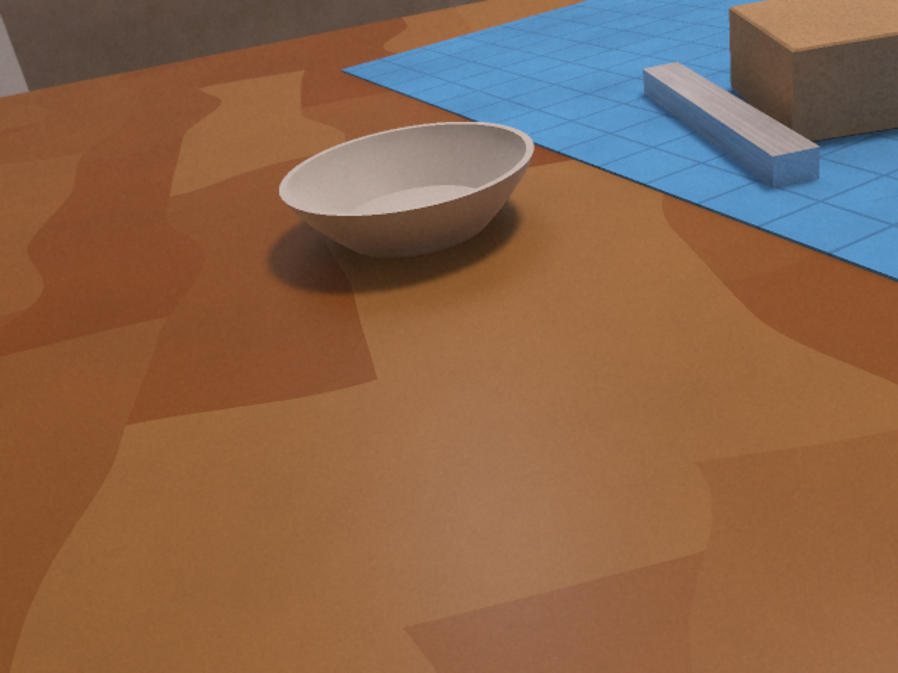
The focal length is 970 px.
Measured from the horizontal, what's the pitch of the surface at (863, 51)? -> 90°.
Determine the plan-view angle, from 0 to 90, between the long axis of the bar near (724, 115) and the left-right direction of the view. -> 82°.
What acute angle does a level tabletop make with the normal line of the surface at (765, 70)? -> 0°.
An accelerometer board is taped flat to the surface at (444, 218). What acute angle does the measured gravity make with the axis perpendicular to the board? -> 56°.
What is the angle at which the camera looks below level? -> 28°.
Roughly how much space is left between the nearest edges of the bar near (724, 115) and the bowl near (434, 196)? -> 7 cm.
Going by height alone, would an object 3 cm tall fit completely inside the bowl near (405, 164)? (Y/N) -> N.
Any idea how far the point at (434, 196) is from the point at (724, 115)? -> 11 cm.
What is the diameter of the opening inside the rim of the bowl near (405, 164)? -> 8 cm.
